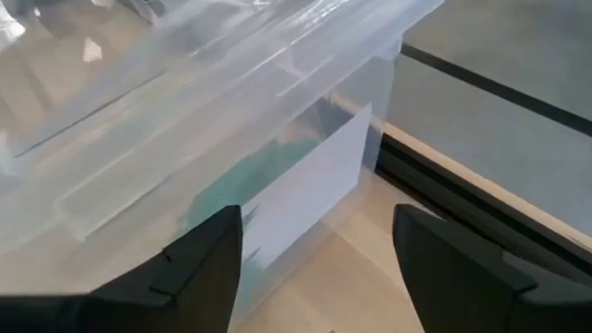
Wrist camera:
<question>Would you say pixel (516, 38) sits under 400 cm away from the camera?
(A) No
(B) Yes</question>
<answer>(B)</answer>
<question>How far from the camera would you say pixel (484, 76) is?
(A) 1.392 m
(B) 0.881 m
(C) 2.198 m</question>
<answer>(A)</answer>
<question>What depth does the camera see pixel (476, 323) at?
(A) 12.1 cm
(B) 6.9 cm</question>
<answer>(B)</answer>
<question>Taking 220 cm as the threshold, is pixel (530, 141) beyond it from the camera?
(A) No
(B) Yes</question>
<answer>(A)</answer>
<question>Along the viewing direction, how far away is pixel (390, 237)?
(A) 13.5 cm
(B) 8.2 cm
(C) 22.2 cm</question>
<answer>(C)</answer>
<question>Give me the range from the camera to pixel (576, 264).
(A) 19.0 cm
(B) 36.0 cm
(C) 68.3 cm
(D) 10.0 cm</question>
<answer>(A)</answer>
